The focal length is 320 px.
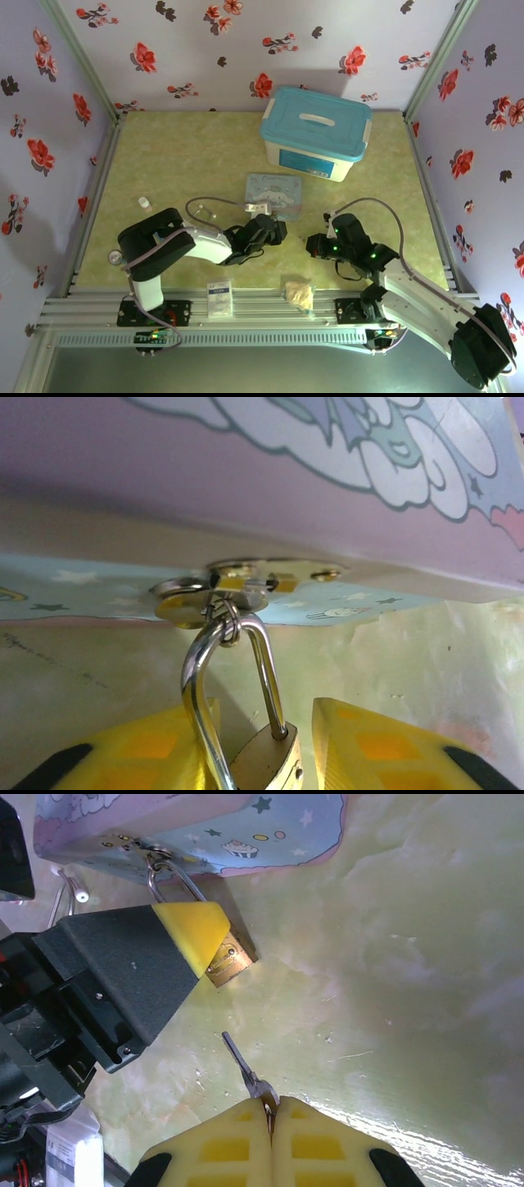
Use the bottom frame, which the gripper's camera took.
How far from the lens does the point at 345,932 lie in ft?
0.474

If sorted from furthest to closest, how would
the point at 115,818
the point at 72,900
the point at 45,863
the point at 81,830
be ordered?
the point at 45,863 → the point at 72,900 → the point at 81,830 → the point at 115,818

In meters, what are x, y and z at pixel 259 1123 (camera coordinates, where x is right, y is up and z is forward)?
(-0.001, -0.031, 0.075)

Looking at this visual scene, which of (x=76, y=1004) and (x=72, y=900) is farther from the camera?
(x=72, y=900)

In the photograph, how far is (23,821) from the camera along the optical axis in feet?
1.521

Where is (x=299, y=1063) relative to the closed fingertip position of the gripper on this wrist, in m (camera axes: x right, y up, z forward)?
(0.016, 0.001, 0.064)

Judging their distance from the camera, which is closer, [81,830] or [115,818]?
[115,818]

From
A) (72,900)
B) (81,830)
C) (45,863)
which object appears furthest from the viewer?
(45,863)

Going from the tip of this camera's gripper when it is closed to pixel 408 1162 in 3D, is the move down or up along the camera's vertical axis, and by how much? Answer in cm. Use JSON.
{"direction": "down", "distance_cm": 3.1}

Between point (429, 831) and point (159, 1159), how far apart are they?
0.466ft

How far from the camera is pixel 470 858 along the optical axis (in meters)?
0.115

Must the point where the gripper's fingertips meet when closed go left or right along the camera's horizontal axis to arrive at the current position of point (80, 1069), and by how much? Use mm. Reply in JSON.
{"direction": "left", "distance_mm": 76}

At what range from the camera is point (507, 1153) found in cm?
10.5

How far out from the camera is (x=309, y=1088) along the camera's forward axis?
0.153 metres

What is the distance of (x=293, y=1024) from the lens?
0.160m

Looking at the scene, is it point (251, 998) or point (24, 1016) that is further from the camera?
point (251, 998)

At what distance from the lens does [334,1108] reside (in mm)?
145

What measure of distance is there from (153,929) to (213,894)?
0.083 meters

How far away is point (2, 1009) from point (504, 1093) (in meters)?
0.176

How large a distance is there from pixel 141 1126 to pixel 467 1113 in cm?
21.9

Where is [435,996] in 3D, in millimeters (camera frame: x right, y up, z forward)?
(65, -2, 120)

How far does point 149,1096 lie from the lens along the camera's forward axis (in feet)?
0.779

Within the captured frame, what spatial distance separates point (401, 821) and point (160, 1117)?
0.751 feet

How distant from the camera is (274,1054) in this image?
6.57 inches

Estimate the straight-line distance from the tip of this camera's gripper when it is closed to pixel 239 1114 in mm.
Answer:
16

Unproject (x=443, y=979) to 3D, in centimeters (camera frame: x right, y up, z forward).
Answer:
(6.8, 0.4, 11.9)

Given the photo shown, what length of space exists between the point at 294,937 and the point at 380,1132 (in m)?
0.096
